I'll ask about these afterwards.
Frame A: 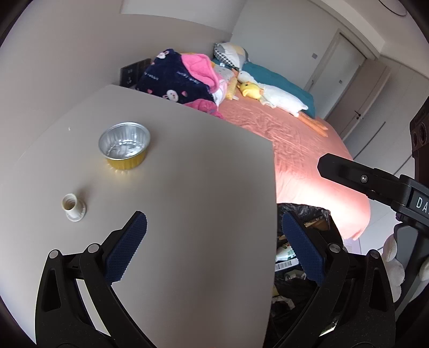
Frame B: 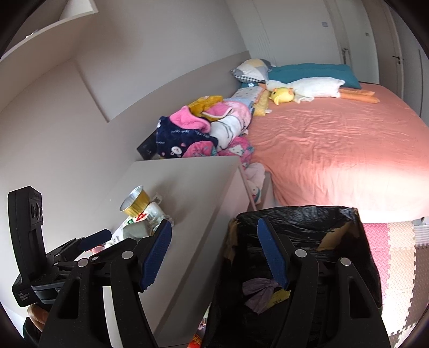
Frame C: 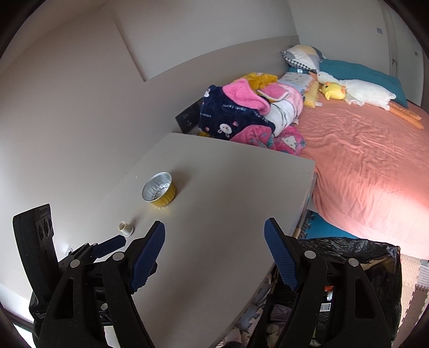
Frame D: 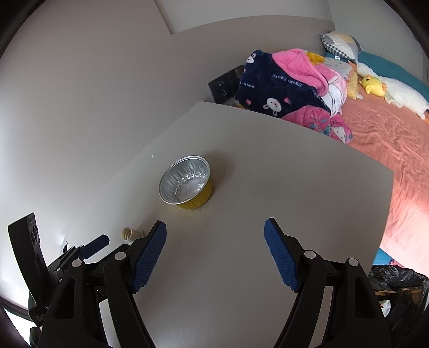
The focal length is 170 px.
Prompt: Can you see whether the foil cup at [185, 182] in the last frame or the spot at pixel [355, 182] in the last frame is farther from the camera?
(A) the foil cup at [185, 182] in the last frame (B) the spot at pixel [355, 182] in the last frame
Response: A

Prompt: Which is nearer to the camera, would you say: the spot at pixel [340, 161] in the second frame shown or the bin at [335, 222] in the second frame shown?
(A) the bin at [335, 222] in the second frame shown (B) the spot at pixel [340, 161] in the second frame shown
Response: A

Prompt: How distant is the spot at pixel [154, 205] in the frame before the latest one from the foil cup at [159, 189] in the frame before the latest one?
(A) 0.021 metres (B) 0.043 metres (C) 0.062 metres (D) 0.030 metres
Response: B

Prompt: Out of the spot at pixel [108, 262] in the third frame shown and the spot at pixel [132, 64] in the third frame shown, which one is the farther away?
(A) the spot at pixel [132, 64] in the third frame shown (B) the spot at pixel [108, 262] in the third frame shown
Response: A

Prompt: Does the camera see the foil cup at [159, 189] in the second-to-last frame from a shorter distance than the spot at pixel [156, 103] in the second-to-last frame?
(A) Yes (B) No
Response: A

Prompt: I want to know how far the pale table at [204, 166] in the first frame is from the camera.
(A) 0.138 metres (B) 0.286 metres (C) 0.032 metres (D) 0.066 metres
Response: B

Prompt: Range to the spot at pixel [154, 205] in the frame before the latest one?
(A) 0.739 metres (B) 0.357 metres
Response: B

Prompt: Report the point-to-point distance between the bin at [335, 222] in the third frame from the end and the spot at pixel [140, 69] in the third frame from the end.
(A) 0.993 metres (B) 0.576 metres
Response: A

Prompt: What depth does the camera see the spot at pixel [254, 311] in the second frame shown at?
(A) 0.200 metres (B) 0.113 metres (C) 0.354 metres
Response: C

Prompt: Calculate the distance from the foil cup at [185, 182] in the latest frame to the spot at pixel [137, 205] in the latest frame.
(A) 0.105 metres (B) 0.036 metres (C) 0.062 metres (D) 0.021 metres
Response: A

